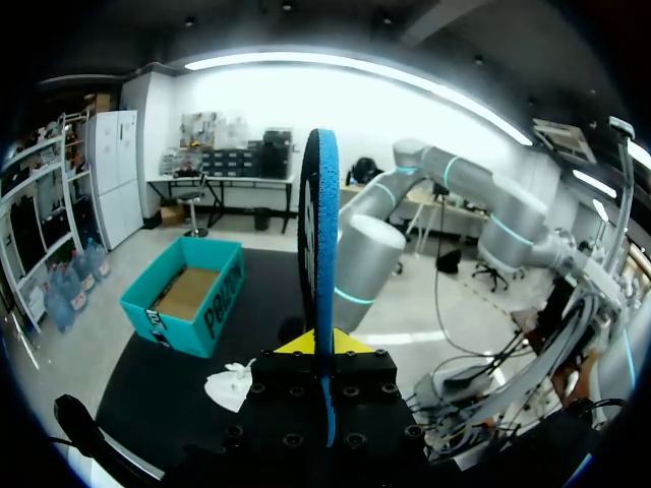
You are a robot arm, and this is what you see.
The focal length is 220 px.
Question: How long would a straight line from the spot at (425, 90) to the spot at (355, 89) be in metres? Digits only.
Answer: 1.16

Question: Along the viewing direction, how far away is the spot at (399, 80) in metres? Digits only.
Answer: 2.39

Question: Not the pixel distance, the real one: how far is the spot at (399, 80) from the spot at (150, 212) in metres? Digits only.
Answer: 4.43

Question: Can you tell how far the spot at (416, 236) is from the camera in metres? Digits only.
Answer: 3.43

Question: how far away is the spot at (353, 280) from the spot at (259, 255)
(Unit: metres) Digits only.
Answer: 0.75

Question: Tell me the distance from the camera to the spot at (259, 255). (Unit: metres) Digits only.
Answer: 0.98

